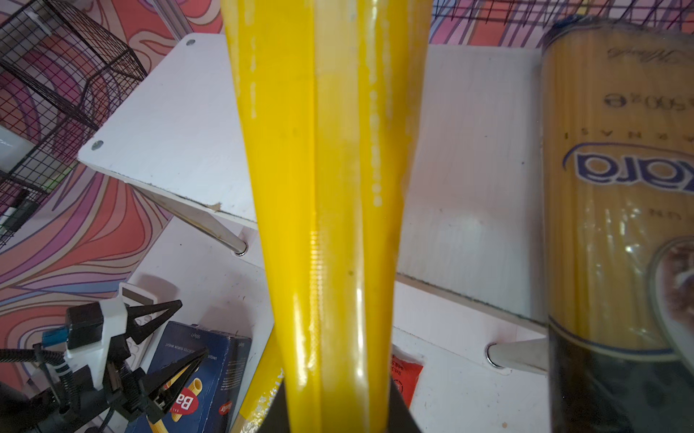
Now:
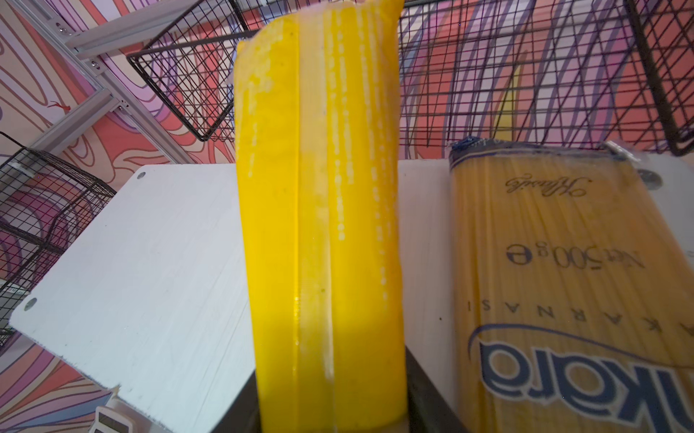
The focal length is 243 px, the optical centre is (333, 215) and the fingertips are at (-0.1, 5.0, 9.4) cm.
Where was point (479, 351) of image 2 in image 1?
[576, 159]
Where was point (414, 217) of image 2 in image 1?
[501, 91]
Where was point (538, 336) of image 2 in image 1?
[627, 149]
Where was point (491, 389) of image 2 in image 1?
[586, 179]
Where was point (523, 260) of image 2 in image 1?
[619, 104]
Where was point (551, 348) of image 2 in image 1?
[637, 155]
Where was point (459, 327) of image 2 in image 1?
[553, 153]
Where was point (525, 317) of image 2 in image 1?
[617, 138]
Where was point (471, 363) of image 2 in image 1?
[565, 169]
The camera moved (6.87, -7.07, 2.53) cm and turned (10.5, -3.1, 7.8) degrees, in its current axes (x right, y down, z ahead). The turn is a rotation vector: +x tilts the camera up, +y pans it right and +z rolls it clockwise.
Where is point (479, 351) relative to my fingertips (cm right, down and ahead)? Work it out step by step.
Same point in image 1: (576, 159)
Lens distortion: small
With the camera's turn undone = (576, 159) rotated by (-10.5, 3.1, -7.8) degrees = (586, 169)
Shift in y = 169 − 351 = -182 px
Pixels from centre = 169 − 215 = -46 px
Depth = (focal length × move down − pixels from centre × move ahead) ÷ shift = (243 × (-7.07) − (-46) × 2.53) ÷ (-182) = (-1718.01 − (-116.38)) ÷ (-182) = -1601.63 ÷ (-182) = 8.8 cm
Right of the camera ≈ 5.3 cm
Down from the camera ≈ 4.6 cm
From the fingertips = (right, down, depth) − fingertips = (5.3, 4.6, 8.8) − (-0.1, 5.0, 9.4) = (5.4, -0.4, -0.6) cm
Would the fingertips close on that exact spot? no
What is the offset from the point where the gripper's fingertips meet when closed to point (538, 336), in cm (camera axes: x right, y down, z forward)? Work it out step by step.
Same point in image 1: (627, 149)
Lens distortion: small
With the camera's turn undone = (627, 149) rotated by (-10.5, 3.1, -7.8) degrees = (637, 152)
Shift in y = 152 − 336 = -184 px
Pixels from centre = 152 − 215 = -63 px
Depth = (focal length × move down − pixels from centre × move ahead) ÷ shift = (243 × (-7.07) − (-63) × 2.53) ÷ (-184) = (-1718.01 − (-159.39)) ÷ (-184) = -1558.62 ÷ (-184) = 8.5 cm
Right of the camera ≈ 7.2 cm
Down from the camera ≈ 4.0 cm
From the fingertips = (right, down, depth) − fingertips = (7.2, 4.0, 8.5) − (-0.1, 5.0, 9.4) = (7.3, -1.0, -0.9) cm
Would the fingertips close on that exact spot? no
